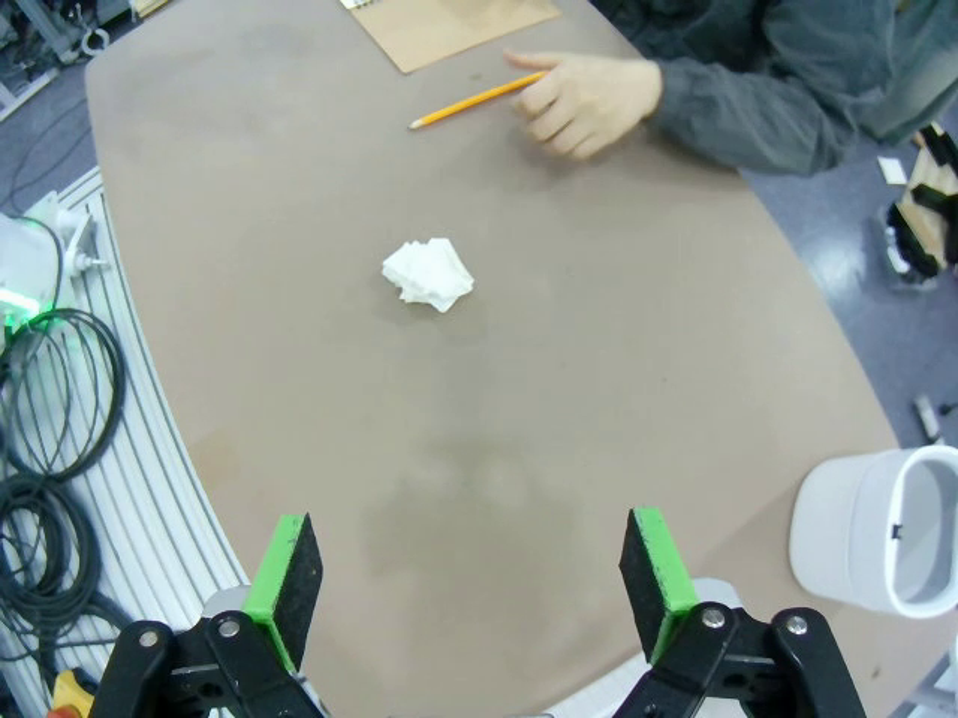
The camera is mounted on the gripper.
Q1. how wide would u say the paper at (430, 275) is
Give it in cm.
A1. roughly 5.8 centimeters

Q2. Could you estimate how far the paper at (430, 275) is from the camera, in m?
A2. roughly 0.426 meters

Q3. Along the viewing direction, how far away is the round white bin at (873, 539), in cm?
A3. roughly 30.6 centimeters

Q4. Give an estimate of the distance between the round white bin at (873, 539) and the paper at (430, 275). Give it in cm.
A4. roughly 39.7 centimeters

